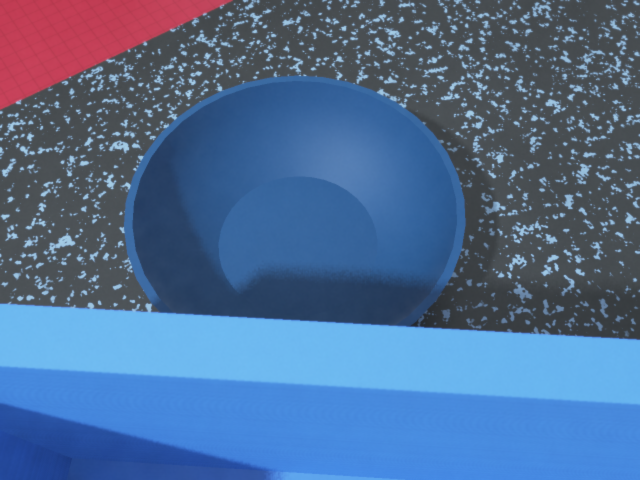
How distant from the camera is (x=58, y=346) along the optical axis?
0.096 metres

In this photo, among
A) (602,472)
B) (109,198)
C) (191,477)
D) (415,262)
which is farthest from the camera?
(109,198)

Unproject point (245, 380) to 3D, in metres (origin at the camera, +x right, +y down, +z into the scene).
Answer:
(-0.012, 0.023, 0.093)

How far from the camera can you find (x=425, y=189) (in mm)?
228

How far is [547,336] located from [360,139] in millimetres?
161

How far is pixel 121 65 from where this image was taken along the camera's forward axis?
292 mm

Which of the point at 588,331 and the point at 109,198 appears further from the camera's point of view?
the point at 109,198

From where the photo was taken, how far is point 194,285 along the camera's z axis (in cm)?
21.8

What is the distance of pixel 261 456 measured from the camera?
0.167 m

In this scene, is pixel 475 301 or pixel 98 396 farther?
pixel 475 301

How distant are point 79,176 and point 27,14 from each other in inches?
48.19

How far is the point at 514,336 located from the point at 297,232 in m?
0.150

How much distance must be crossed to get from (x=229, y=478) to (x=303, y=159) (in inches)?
5.21

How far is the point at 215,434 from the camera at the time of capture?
139mm

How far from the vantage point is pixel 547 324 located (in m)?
0.225

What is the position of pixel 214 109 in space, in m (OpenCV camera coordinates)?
(-0.043, -0.054, 0.235)

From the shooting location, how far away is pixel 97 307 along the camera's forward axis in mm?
228

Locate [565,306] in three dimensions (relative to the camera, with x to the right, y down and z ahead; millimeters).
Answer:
(98, 26, 228)

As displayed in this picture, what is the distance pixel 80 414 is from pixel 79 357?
40 millimetres

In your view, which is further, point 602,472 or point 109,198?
point 109,198

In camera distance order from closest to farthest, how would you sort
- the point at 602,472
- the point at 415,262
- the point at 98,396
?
1. the point at 98,396
2. the point at 602,472
3. the point at 415,262

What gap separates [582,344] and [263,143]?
0.178m

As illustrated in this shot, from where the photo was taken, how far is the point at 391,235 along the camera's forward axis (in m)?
0.235
